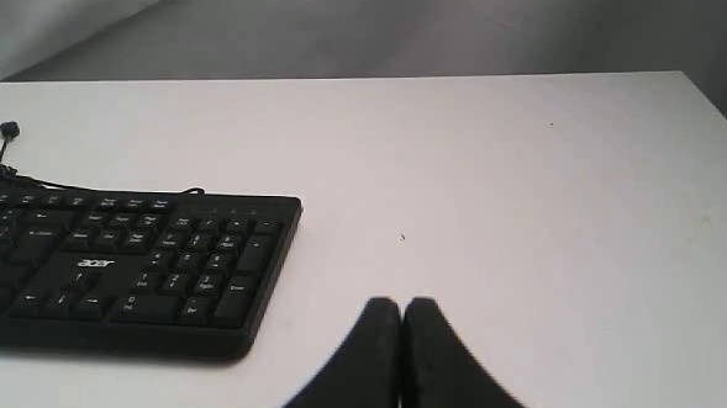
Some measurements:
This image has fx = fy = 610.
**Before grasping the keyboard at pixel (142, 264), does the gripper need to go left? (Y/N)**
Y.

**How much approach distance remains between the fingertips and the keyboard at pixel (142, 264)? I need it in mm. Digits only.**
243

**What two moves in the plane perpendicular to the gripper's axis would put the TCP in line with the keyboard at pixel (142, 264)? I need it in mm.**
left: 155, down: 94

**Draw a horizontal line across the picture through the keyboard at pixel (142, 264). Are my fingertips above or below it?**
Below.

